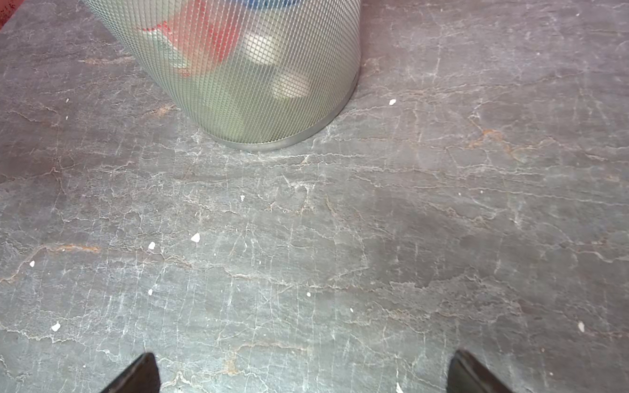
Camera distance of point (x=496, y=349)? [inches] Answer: The depth is 9.7 in.
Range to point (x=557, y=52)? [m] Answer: The depth is 0.329 m.
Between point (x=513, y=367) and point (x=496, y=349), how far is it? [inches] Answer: About 0.6 in, straight-line.
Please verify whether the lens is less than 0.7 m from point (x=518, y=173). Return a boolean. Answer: True
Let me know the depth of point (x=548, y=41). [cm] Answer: About 33.5 cm from the camera.
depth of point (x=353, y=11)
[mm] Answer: It's 262 mm away.
